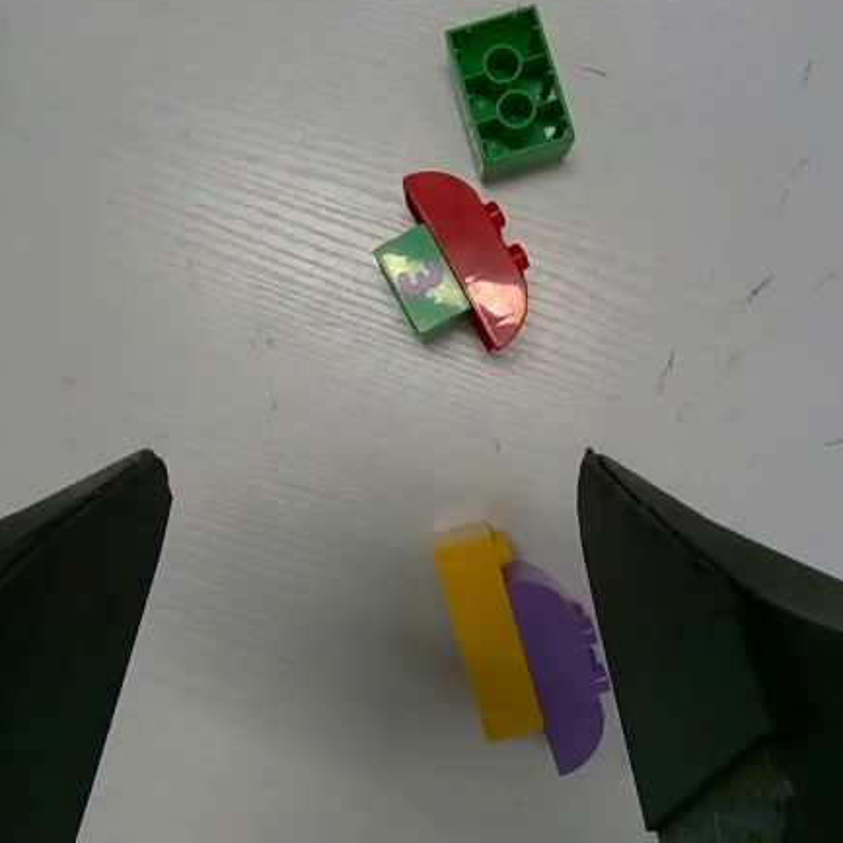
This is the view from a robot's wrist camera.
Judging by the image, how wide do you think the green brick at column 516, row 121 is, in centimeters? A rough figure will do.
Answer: I'd put it at 3 cm.
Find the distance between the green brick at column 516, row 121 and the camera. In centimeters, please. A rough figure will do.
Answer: Depth: 26 cm.
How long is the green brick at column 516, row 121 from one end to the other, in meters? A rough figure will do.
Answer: Looks like 0.05 m.
